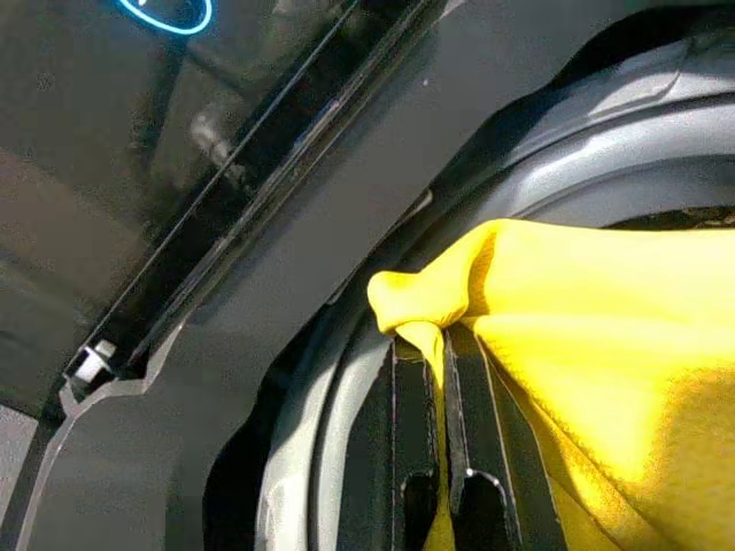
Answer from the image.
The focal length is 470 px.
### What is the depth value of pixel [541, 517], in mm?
Somewhere near 64 millimetres.

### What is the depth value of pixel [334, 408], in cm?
The depth is 35.5 centimetres.

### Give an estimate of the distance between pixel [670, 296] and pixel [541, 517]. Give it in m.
Just about 0.049 metres.

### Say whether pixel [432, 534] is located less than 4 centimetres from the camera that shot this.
No.

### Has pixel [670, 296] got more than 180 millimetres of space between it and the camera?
No.

